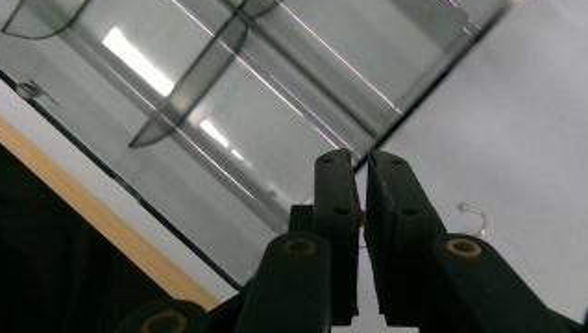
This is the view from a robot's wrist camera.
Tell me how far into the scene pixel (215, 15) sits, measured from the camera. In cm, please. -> 16 cm
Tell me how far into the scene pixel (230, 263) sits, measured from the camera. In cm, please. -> 17 cm
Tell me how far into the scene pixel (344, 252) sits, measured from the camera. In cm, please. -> 8 cm
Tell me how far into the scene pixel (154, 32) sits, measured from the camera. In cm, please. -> 16 cm
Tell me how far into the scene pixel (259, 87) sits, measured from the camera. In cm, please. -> 16 cm
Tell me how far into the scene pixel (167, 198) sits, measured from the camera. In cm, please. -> 17 cm
